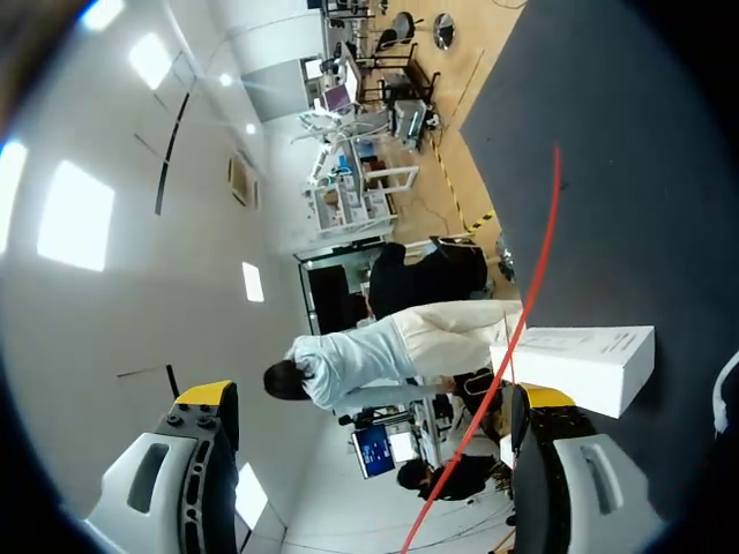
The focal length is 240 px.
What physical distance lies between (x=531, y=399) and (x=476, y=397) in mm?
1380

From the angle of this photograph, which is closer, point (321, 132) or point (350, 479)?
point (321, 132)

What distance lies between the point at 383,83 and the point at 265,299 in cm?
359.1

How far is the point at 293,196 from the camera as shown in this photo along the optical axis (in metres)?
4.625

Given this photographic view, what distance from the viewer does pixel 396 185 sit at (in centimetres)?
376.2

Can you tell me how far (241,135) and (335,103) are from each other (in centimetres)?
289.6

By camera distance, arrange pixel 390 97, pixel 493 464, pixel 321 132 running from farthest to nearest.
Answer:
1. pixel 321 132
2. pixel 390 97
3. pixel 493 464

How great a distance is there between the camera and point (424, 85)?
5.869 feet

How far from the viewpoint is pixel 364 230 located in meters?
4.891

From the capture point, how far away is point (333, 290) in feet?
7.169

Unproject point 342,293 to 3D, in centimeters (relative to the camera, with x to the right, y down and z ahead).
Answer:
(-30.2, 10.6, 220.4)

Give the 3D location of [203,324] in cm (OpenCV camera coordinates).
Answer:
(-170.8, 42.6, 195.9)

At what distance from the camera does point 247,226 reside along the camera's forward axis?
11.642ft

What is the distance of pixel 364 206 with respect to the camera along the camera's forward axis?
14.320 ft

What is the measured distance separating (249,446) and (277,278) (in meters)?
3.381

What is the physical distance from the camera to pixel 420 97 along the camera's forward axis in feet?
6.079

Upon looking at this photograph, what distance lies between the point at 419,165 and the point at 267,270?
316.3 cm

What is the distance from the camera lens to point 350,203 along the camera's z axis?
4531mm

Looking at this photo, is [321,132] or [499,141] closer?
[499,141]

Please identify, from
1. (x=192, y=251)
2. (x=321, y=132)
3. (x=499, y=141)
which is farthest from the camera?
(x=321, y=132)

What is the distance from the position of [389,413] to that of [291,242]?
3.650 m

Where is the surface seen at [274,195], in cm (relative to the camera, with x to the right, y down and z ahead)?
(-213.9, -182.6, 460.4)

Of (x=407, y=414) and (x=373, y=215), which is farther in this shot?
(x=373, y=215)
